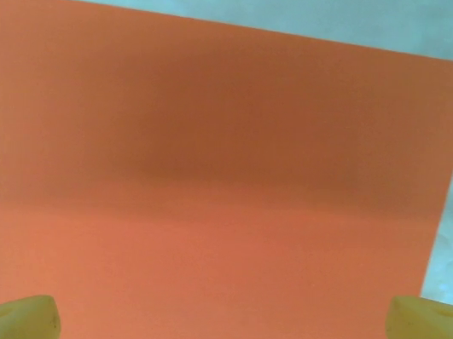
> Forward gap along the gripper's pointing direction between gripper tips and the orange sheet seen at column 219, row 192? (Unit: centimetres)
About 5.5 centimetres.
